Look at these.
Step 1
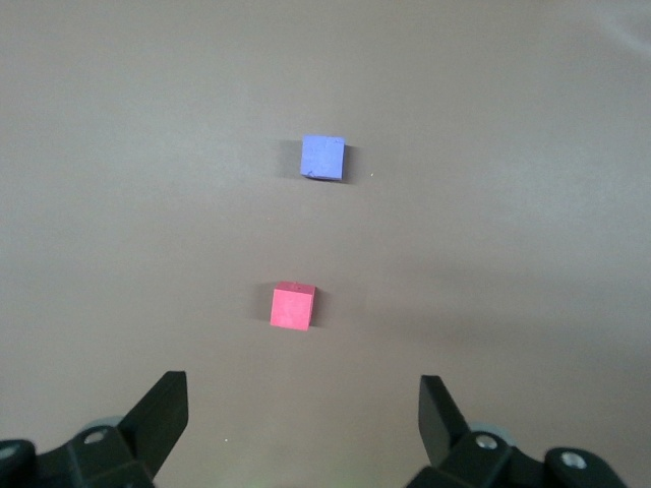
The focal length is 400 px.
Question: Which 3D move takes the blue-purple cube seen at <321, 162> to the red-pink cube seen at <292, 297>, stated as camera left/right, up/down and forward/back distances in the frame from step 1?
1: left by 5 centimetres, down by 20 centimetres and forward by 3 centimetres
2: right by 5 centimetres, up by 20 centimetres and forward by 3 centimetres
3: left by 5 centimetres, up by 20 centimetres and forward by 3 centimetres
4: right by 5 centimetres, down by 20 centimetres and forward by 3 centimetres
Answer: 1: left by 5 centimetres, down by 20 centimetres and forward by 3 centimetres

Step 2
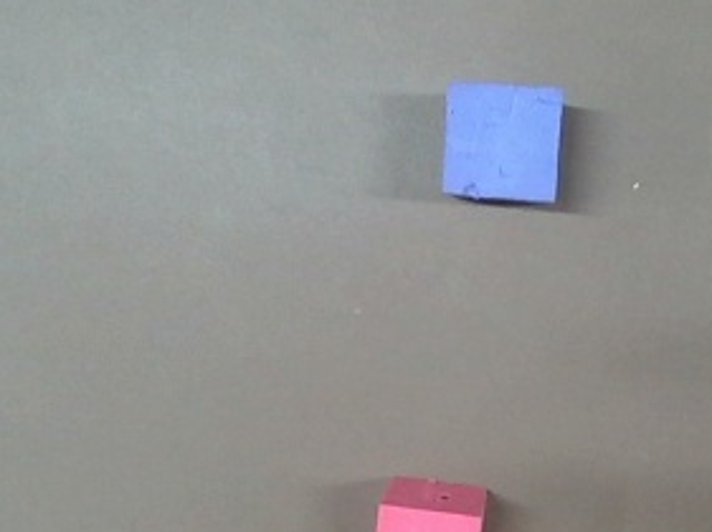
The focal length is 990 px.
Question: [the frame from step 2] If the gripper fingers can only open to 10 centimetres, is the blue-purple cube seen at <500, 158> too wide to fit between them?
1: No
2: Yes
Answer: 1: No

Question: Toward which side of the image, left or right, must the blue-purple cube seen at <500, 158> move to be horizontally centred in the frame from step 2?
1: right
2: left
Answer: 2: left

